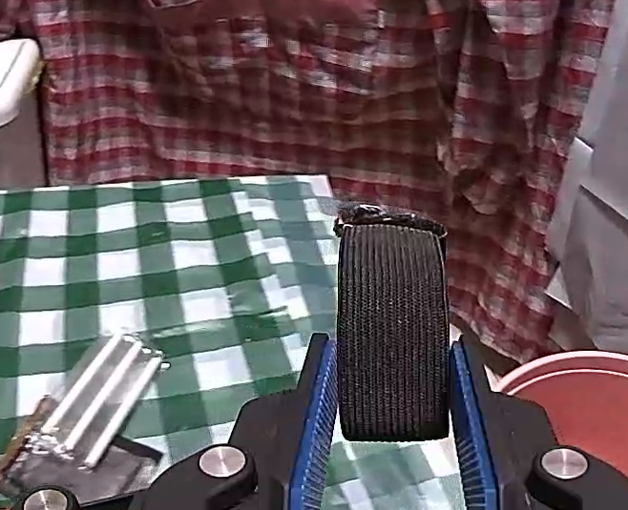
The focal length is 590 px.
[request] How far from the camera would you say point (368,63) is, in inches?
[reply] It's 25.6 inches away.
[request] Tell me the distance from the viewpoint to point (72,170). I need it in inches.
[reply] I'd estimate 31.1 inches.
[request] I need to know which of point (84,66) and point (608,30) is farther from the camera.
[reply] Point (84,66) lies farther out.
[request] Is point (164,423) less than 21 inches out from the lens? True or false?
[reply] True
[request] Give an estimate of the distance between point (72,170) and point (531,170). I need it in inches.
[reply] Around 24.3 inches.
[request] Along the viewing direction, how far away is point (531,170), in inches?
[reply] Roughly 24.1 inches from the viewpoint.
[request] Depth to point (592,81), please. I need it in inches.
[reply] Maybe 20.0 inches.
